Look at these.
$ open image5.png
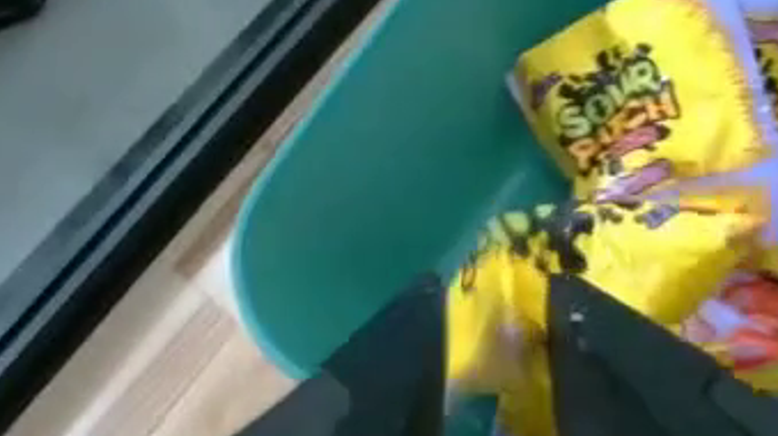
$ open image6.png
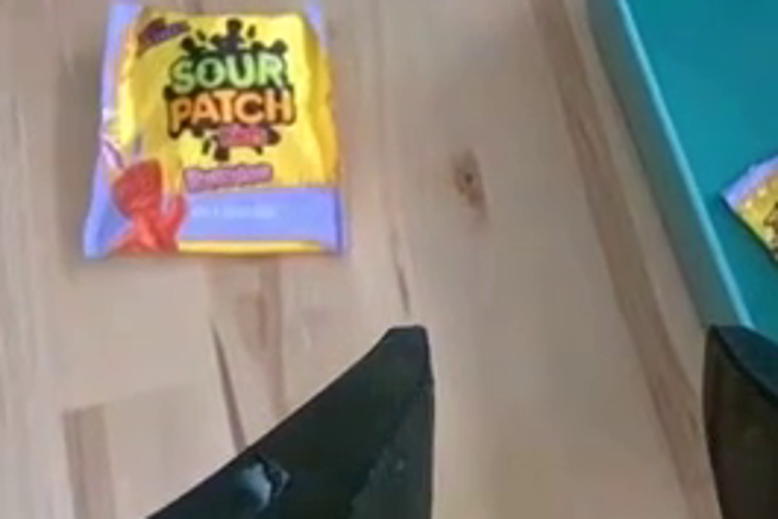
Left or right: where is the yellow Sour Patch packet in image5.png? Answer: Right.
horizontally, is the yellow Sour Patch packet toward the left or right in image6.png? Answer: Left.
